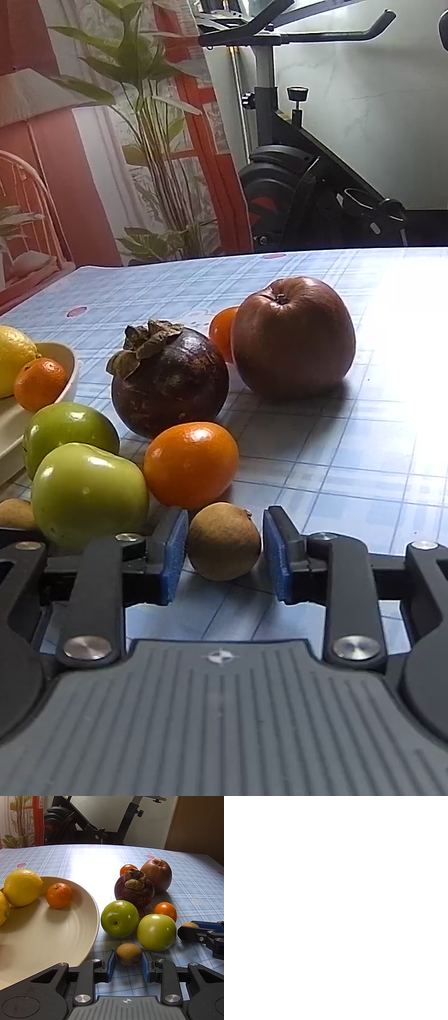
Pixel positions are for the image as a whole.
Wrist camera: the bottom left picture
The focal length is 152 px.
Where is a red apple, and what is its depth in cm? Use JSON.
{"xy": [156, 875], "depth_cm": 24.2}
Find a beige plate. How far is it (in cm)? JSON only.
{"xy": [49, 934], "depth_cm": 17.1}
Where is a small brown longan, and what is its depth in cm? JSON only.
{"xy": [129, 954], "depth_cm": 14.2}
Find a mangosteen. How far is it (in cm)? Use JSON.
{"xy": [134, 891], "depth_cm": 19.8}
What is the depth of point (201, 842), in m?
0.57
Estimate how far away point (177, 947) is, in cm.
19.5
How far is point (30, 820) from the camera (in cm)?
69.5
